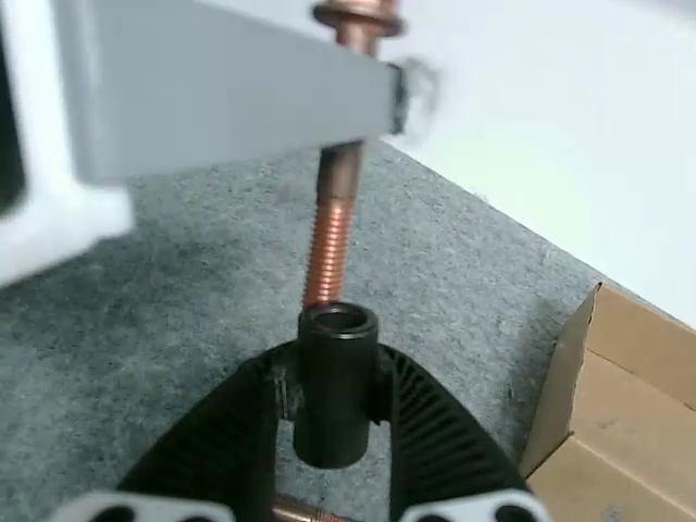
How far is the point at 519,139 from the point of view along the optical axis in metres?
0.448

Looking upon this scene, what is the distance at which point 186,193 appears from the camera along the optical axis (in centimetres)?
34.8

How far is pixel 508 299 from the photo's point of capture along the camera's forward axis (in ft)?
1.200

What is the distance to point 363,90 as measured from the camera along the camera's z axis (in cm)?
9.9

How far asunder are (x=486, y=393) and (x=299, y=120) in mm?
242

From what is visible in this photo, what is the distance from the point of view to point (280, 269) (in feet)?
1.030

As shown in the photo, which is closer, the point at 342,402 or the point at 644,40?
the point at 342,402

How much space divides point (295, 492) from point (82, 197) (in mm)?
187

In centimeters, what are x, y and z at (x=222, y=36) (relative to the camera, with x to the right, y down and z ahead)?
(-1.7, -2.8, 6.1)

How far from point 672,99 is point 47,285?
1.424 feet

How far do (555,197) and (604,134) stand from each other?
67 millimetres

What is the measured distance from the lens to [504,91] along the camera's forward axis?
0.441 metres

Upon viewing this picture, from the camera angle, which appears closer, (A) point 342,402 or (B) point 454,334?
(A) point 342,402

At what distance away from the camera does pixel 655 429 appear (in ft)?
0.991

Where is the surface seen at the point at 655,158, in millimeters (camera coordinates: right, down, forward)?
(234, -82, 391)

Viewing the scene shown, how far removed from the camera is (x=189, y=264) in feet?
0.959

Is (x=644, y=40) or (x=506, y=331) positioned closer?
(x=506, y=331)
